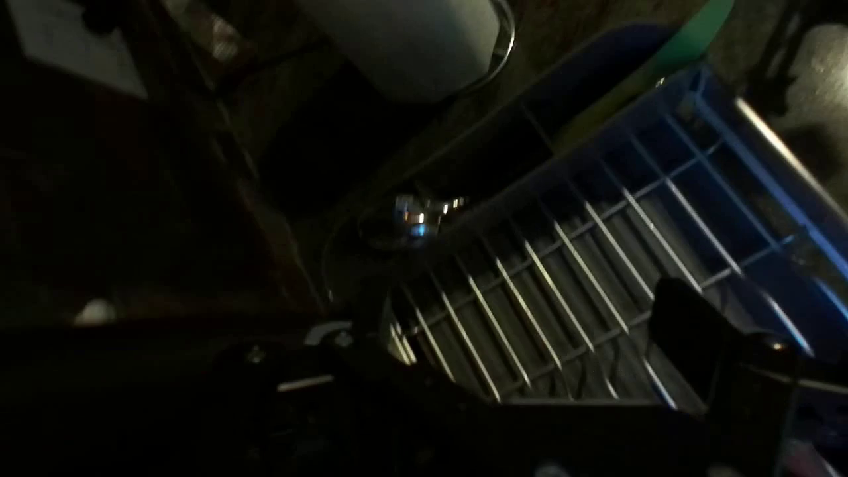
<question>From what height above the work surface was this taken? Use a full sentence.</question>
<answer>The lens's height over the work surface is 0.456 m.</answer>
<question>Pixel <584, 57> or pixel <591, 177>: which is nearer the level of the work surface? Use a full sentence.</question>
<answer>Of pixel <584, 57> and pixel <591, 177>, pixel <591, 177> is lower.</answer>
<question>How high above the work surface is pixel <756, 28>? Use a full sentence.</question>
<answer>Relative to the work surface, the height of pixel <756, 28> is 0.000 m.</answer>
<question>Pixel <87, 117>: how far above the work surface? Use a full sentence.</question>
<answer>Pixel <87, 117> is 0.194 m above the work surface.</answer>
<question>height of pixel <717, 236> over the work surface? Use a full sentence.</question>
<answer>Pixel <717, 236> is 0.022 m above the work surface.</answer>
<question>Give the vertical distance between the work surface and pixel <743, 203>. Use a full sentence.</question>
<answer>Relative to the work surface, the height of pixel <743, 203> is 0.030 m.</answer>
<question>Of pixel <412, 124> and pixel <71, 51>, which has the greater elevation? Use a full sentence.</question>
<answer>Of pixel <412, 124> and pixel <71, 51>, pixel <71, 51> is higher.</answer>
